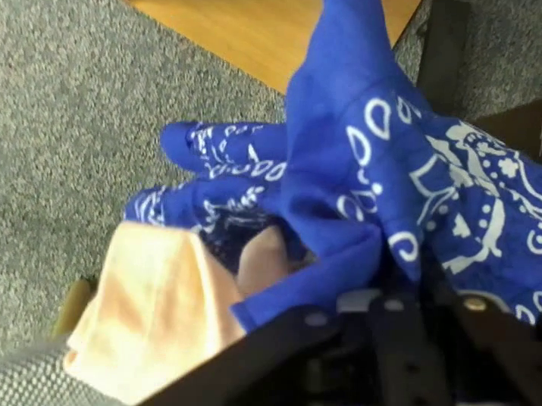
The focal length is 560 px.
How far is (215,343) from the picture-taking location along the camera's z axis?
14.7cm

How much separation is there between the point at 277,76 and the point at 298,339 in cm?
95.9

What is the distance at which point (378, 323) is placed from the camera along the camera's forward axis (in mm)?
117

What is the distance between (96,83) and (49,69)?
8.3cm

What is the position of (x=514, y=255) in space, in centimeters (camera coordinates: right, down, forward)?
(6.8, 1.5, 15.1)

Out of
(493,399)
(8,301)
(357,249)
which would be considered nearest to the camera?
(493,399)

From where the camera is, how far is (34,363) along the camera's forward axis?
7.60 inches

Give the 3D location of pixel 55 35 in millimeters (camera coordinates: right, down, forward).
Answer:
(-382, -300, 1016)

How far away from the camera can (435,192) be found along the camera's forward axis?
5.83 inches

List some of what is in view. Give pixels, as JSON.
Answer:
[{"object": "shirt", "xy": [160, 301]}]

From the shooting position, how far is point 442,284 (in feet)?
0.453

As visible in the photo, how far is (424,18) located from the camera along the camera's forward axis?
1.036 meters

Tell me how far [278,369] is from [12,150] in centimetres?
101.0

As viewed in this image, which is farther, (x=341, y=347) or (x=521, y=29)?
(x=521, y=29)

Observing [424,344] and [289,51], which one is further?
[289,51]

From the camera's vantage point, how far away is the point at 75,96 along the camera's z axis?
3.328 feet

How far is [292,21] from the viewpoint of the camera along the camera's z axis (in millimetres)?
1032

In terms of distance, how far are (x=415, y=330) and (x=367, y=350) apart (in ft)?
0.036
